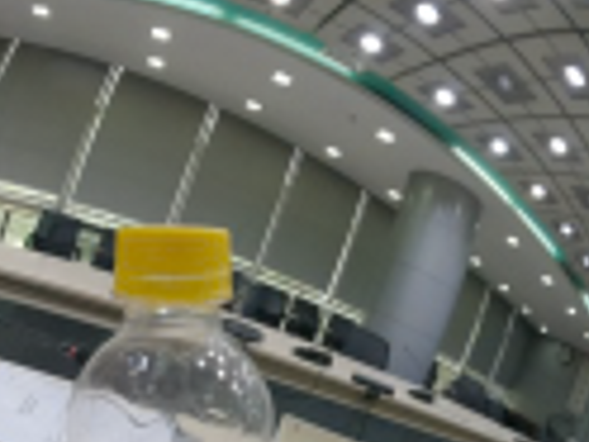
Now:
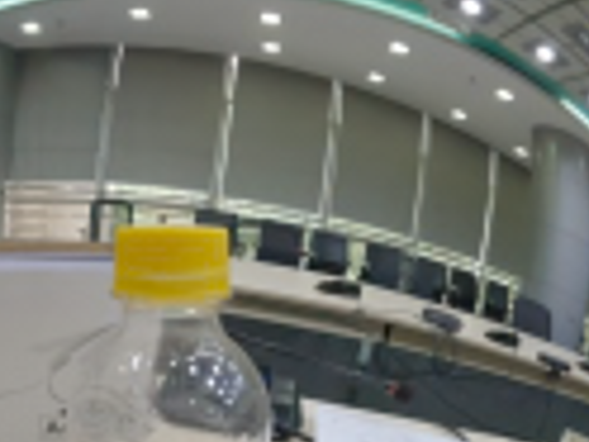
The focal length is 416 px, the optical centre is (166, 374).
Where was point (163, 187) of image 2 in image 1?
[17, 185]
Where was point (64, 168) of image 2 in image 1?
out of view
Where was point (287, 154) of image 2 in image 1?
[144, 168]
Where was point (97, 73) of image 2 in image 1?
out of view
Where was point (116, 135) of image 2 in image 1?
out of view
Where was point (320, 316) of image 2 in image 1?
[109, 313]
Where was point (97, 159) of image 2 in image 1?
out of view
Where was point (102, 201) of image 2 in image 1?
out of view
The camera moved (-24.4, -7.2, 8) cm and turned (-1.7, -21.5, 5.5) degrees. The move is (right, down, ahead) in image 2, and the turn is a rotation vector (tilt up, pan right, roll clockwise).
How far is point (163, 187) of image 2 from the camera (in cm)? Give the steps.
In image 1: (17, 185)
Lens distortion: too large to triangulate
Depth by eye: about 466.2 cm
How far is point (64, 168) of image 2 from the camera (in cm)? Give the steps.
In image 1: out of view, so can't triangulate
Depth by eye: about 457.5 cm
